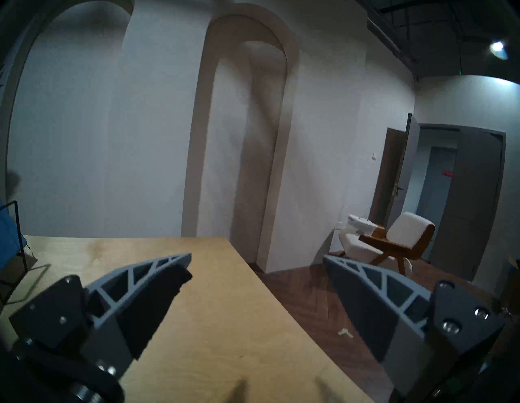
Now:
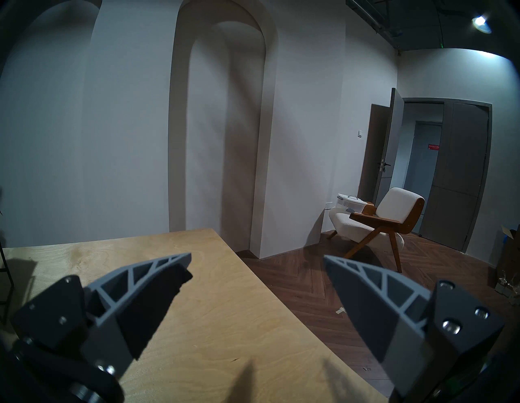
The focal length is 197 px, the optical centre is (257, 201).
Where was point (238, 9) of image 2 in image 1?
[264, 29]
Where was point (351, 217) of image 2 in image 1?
[360, 239]
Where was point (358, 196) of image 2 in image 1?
[368, 218]
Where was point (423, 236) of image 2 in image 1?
[432, 264]
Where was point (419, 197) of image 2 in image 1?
[430, 223]
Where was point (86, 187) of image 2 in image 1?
[106, 187]
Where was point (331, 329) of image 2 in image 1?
[331, 350]
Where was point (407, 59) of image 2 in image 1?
[426, 86]
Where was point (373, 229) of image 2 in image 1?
[382, 253]
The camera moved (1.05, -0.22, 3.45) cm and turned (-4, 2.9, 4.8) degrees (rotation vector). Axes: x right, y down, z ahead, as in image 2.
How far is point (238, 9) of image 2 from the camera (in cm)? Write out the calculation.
Same point in image 1: (264, 29)
Lens distortion: too large to triangulate
Estimated depth ~ 134.1 cm
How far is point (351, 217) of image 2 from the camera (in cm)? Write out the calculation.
Same point in image 1: (360, 239)
Lens distortion: small
Corrected for the turn = (360, 239) rotated by (4, -2.9, -4.8) degrees = (349, 216)
Parallax in x = 349 - 351 = -2 px, too small to triangulate
Estimated depth ~ 172.4 cm
